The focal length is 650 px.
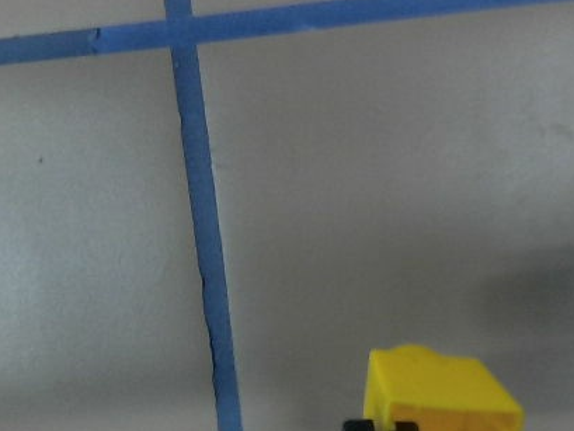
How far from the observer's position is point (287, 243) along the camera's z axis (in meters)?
0.255

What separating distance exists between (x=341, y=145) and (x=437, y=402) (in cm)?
11.2

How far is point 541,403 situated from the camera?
250 mm

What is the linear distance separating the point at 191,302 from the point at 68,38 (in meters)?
0.112

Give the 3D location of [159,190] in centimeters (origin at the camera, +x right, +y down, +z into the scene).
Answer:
(-5.0, -1.0, 25.9)

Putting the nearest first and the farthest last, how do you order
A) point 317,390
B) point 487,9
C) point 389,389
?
point 389,389
point 487,9
point 317,390

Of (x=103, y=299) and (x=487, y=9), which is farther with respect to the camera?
(x=103, y=299)

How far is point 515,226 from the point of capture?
0.801ft

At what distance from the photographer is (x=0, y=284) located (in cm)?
27.0

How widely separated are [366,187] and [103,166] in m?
0.103

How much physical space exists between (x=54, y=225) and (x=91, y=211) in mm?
16

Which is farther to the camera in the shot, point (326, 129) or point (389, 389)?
point (326, 129)

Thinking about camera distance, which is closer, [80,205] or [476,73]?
[476,73]

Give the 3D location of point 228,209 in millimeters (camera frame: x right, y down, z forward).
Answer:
(-23, -2, 257)

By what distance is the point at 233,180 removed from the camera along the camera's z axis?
255mm

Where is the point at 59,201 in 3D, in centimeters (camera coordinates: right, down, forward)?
(-8.9, -0.5, 26.4)

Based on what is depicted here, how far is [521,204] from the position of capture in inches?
9.58

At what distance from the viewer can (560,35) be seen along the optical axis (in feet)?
0.774

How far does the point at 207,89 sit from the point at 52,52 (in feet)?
0.200

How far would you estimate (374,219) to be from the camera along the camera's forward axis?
0.250m

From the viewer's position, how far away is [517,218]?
244 millimetres

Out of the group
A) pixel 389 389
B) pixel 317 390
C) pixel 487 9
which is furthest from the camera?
pixel 317 390

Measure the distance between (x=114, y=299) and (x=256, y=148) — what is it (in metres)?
0.083
